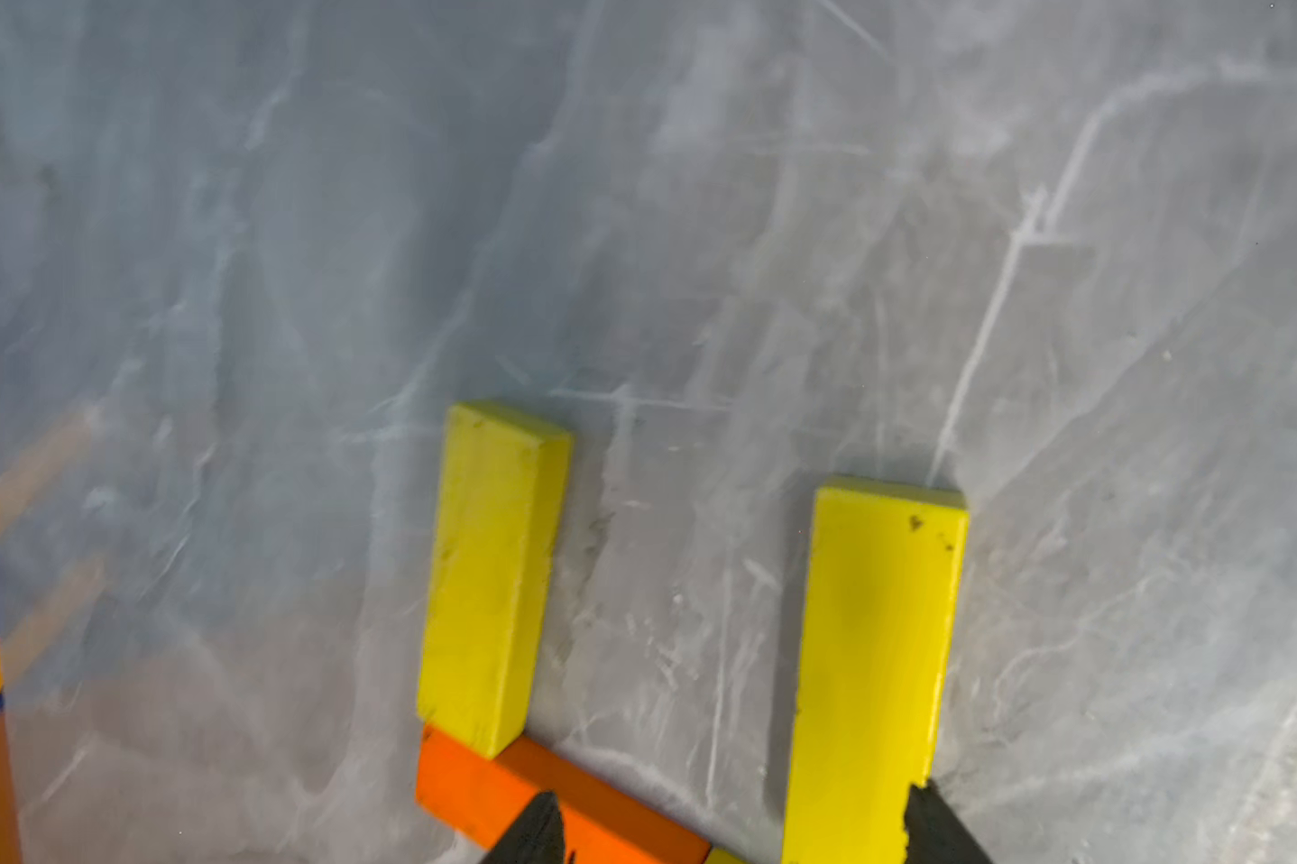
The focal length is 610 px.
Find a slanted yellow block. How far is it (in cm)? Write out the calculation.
Position in the image: (873, 692)
Endpoints: (797, 693), (939, 713)
Apparent size = √((939 - 797)² + (713 - 693)²) = 143 px
Real size ≈ 2.9 cm
Depth = focal length · real size / apparent size = 610 · 2.9 / 143 = 12.4 cm
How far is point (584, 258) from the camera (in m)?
0.150
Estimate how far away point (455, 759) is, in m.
0.177
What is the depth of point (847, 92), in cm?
12.3
